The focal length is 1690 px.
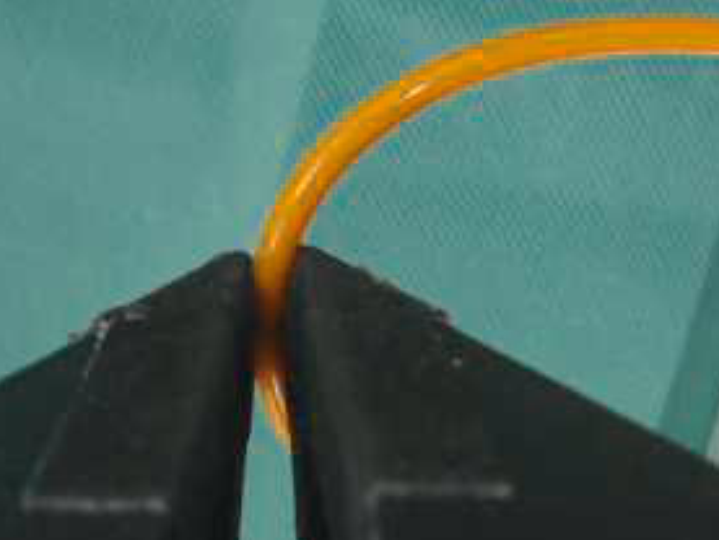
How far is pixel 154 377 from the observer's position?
4.25 inches

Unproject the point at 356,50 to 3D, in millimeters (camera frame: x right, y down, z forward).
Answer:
(0, -37, 285)

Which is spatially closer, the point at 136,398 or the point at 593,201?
the point at 136,398

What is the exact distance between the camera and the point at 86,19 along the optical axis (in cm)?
27.9

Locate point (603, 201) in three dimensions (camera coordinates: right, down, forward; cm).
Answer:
(4.3, -1.2, 29.8)

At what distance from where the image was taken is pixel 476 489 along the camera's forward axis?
0.291 ft

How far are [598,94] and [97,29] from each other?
0.283ft

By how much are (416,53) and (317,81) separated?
0.057ft

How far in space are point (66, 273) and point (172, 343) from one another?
0.586 ft

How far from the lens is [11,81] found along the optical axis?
0.281 metres

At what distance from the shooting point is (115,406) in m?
0.102

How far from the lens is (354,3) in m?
0.283

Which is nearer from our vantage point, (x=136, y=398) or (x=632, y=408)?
(x=136, y=398)

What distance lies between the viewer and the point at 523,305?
30.2 centimetres

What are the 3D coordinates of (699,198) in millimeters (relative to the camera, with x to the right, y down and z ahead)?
(60, -13, 300)

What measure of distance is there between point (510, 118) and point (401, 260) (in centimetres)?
3.1

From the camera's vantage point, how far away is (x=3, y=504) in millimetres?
84

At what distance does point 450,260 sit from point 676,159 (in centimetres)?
4.3

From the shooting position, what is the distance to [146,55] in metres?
0.282
